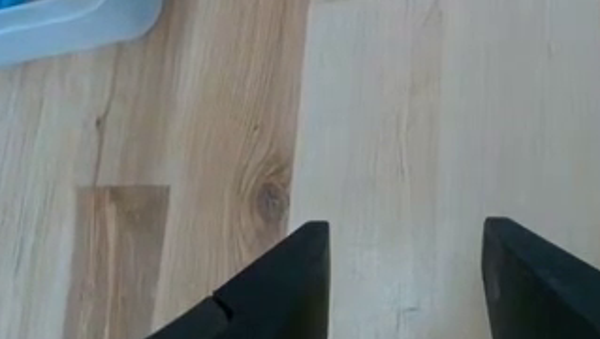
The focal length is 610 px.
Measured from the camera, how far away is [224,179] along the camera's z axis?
19.4cm

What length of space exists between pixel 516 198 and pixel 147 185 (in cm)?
11.8

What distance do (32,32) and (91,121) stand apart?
3.6 cm

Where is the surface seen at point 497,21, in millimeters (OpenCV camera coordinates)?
(56, -41, 165)

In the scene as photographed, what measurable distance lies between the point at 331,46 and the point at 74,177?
10.4cm

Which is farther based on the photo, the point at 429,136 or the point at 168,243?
the point at 168,243

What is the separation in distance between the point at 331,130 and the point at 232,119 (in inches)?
1.40

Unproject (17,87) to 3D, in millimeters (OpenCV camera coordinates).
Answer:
(-110, -32, 247)

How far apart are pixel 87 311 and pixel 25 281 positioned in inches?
1.23

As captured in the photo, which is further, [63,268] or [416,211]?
[63,268]

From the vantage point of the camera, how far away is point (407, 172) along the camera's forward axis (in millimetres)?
167

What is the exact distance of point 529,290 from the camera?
81 millimetres

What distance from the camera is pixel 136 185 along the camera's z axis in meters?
0.21

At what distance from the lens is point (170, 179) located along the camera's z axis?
0.20 meters

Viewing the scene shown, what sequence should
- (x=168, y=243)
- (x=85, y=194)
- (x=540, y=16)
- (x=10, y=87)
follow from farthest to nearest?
(x=10, y=87)
(x=85, y=194)
(x=168, y=243)
(x=540, y=16)

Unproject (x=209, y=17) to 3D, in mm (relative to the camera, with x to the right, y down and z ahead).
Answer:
(-31, -52, 212)

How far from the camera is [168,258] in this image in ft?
0.64

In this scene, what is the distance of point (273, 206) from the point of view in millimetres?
184

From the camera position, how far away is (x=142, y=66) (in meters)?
0.22

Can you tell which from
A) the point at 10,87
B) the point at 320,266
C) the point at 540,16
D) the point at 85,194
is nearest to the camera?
the point at 320,266

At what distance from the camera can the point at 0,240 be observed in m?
0.23

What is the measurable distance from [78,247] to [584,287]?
0.18m

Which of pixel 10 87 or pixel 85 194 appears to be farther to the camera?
pixel 10 87
